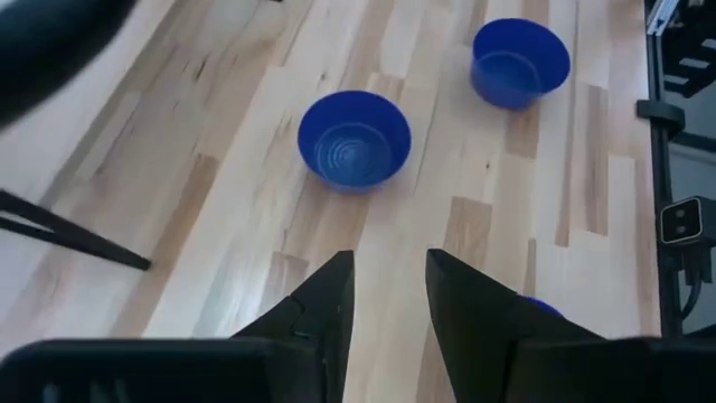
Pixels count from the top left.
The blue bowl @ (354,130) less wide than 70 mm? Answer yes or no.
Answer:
no
